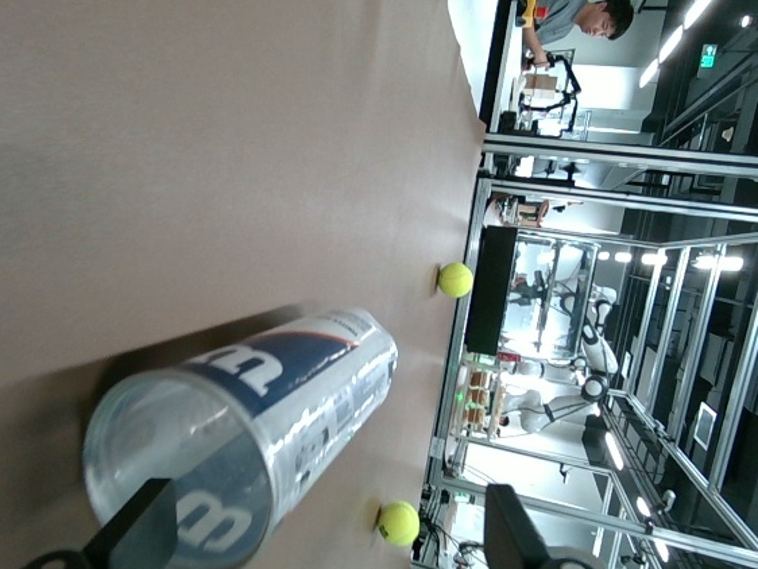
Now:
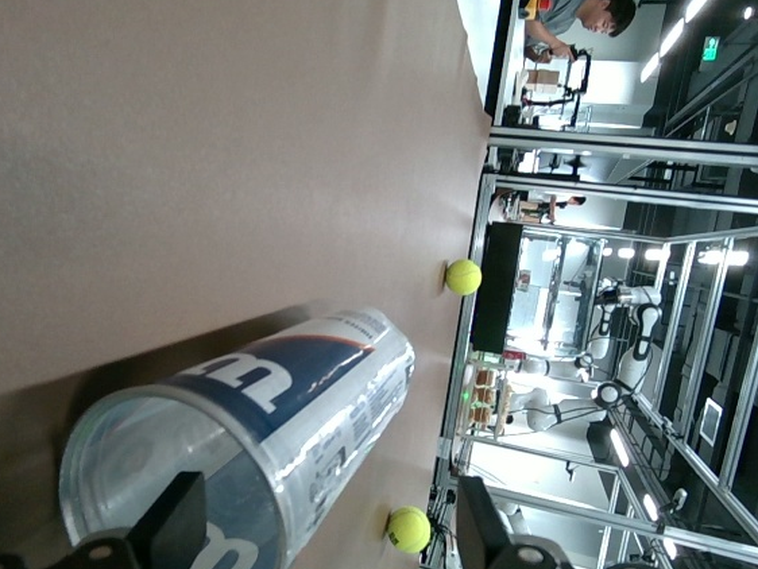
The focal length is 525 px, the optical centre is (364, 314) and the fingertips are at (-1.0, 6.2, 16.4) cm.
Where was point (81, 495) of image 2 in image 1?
[101, 463]
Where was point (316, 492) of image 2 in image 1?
[301, 465]
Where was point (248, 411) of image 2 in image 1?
[245, 394]
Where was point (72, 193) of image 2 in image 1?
[85, 198]
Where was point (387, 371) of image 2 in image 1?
[371, 365]
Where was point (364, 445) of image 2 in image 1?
[347, 430]
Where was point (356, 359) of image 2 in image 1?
[343, 354]
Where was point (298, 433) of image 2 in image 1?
[287, 414]
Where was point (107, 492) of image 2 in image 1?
[121, 463]
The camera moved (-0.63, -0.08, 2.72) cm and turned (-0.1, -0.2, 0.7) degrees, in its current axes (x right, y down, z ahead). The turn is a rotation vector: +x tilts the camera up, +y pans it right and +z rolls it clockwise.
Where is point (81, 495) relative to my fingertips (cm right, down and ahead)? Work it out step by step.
Same point in image 1: (101, 463)
Lens distortion: small
With the camera's turn undone = (101, 463) rotated by (0.1, 0.2, -0.7) degrees = (105, 465)
Shift in y = 465 − 495 = -30 px
Pixels from centre = 465 − 314 = 151 px
Depth = (focal length × move down − pixels from centre × move ahead) / shift = (525 × (-0.08) − 151 × 2.72) / (-30) = (-42 − 410.72) / (-30) = -452.72 / (-30) = 15.1 cm
Right of the camera = (x − centre x) × depth / focal length = (81 − 364) × 15.1 / 525 = -8.1 cm
Down from the camera = (y − centre y) × depth / focal length = (495 − 314) × 15.1 / 525 = 5.2 cm
From the fingertips = (right, down, depth) − fingertips = (-8.1, 5.2, 15.1) − (-1.0, 6.2, 16.4) = (-7.1, -1.0, -1.3) cm
If I closed now, would that point be between the fingertips? no
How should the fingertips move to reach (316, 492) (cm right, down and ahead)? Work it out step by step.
Same point in image 1: (301, 465)
Lens distortion: small
With the camera's turn undone = (301, 465) rotated by (0.1, 0.2, -0.7) degrees = (305, 465)
Shift in y = 465 − 492 = -27 px
Pixels from centre = 465 − 314 = 151 px
Depth = (focal length × move down − pixels from centre × move ahead) / shift = (525 × (-0.08) − 151 × 2.72) / (-27) = (-42 − 410.72) / (-27) = -452.72 / (-27) = 16.8 cm
Right of the camera = (x − centre x) × depth / focal length = (316 − 364) × 16.8 / 525 = -1.5 cm
Down from the camera = (y − centre y) × depth / focal length = (492 − 314) × 16.8 / 525 = 5.7 cm
From the fingertips = (right, down, depth) − fingertips = (-1.5, 5.7, 16.8) − (-1.0, 6.2, 16.4) = (-0.5, -0.5, 0.4) cm
If I closed now, would that point be between the fingertips? yes
